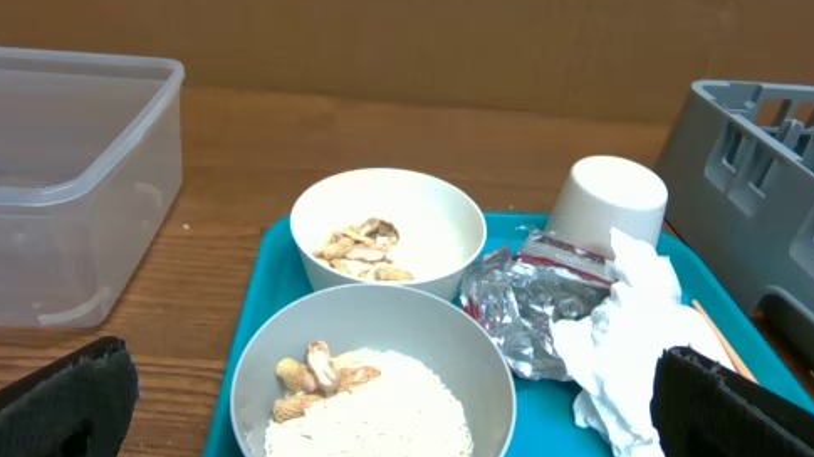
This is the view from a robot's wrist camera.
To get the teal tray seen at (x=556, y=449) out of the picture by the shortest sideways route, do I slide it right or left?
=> right
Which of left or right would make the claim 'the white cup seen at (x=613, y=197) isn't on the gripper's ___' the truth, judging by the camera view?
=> left
